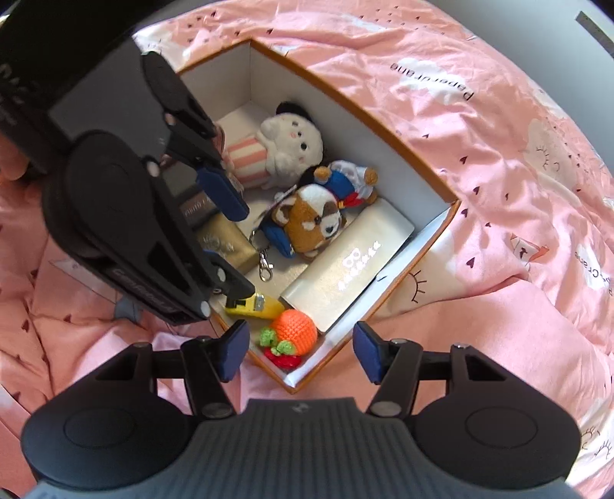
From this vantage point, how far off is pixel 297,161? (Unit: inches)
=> 10.7 in
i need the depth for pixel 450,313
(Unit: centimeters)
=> 26.1 cm
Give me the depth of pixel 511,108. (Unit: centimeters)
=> 37.2 cm
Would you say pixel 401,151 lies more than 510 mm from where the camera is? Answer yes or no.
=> no
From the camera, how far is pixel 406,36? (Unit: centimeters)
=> 43.7 cm
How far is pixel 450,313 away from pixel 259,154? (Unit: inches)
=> 10.4 in
